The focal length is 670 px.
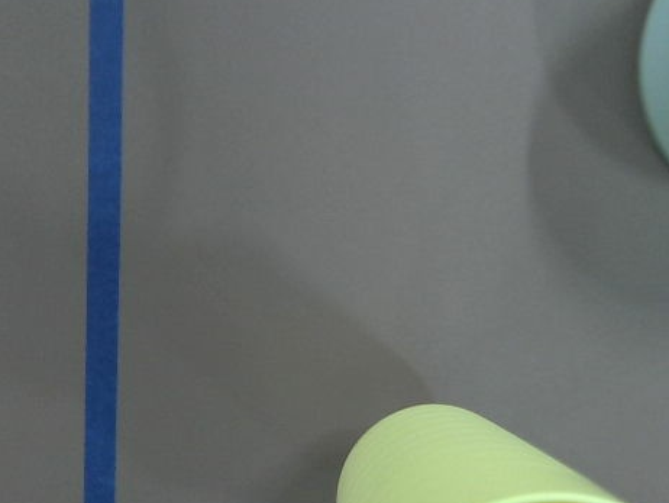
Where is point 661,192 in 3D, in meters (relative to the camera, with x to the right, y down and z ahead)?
(0.102, -0.019, 0.217)

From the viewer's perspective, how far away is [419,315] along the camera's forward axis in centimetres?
20.9

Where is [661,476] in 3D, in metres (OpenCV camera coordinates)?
(0.106, 0.073, 0.225)

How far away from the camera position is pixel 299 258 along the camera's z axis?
202mm

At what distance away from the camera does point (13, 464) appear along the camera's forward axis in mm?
193

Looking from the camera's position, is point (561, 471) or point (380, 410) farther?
point (380, 410)

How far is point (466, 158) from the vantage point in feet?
0.680

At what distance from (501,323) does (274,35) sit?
11.2 cm

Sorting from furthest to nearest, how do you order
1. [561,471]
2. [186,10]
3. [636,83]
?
1. [636,83]
2. [186,10]
3. [561,471]

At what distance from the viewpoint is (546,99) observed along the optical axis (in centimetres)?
20.9

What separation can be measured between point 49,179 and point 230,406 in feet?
0.280

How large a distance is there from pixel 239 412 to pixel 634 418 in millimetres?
127

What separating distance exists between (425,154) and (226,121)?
0.198ft

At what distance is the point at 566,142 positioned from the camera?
8.32 inches

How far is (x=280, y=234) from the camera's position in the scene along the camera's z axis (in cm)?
20.0

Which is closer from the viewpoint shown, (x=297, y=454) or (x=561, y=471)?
(x=561, y=471)

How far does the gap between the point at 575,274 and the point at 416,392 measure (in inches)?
2.44

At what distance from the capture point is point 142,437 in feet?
0.652

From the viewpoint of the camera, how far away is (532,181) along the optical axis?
211mm

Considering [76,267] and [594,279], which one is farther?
[594,279]

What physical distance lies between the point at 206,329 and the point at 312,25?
9.5 cm

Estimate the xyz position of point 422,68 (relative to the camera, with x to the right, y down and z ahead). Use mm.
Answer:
(26, -55, 203)

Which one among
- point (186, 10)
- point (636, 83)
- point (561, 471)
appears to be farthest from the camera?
point (636, 83)
